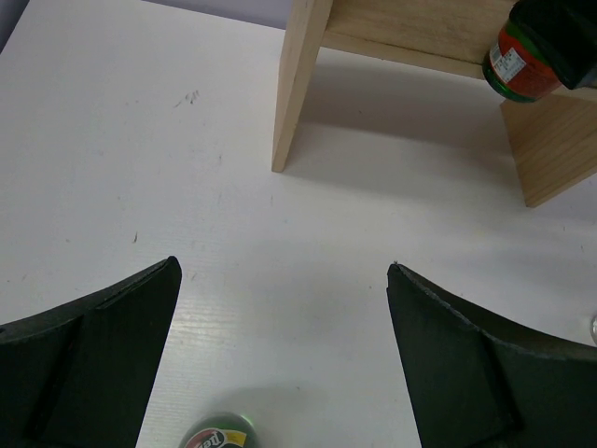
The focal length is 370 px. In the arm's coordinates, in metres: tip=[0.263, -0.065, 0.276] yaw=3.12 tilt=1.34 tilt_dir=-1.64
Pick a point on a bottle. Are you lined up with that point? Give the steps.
Bottle: pixel (225, 429)
Spot straight below the gripper: (236, 351)
Gap right in the picture ~ -0.009 m
Gap up in the picture ~ -0.068 m
Picture right, in the arm's axes = (cos(yaw), sin(yaw)) = (cos(3.12), sin(3.12)) = (-1.000, 0.022)
Picture up, in the arm's axes = (-sin(yaw), cos(yaw)) = (-0.022, -1.000)
Move = gap right * picture right + gap up * picture up = -0.009 * (-1.000, 0.022) + (-0.068) * (-0.022, -1.000) = (0.010, 0.068) m
Target = tip + move = (0.263, -0.065) + (0.010, 0.068) = (0.273, 0.003) m
Distance to move = sqrt(0.010**2 + 0.068**2) = 0.069 m
Lined up (within 0.02 m)? 0.069 >= 0.02, so no
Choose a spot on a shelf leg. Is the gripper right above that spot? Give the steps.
Shelf leg: pixel (310, 14)
Spot straight below the gripper: (236, 351)
Gap right in the picture ~ 0.020 m
Gap up in the picture ~ 0.216 m
Picture right, in the arm's axes = (cos(yaw), sin(yaw)) = (cos(3.12), sin(3.12)) = (-1.000, 0.022)
Picture up, in the arm's axes = (-sin(yaw), cos(yaw)) = (-0.022, -1.000)
Move = gap right * picture right + gap up * picture up = 0.020 * (-1.000, 0.022) + 0.216 * (-0.022, -1.000) = (-0.025, -0.216) m
Target = tip + move = (0.263, -0.065) + (-0.025, -0.216) = (0.238, -0.281) m
Distance to move = sqrt((-0.025)**2 + (-0.216)**2) = 0.217 m
Lined up (within 0.02 m)? 0.217 >= 0.02, so no
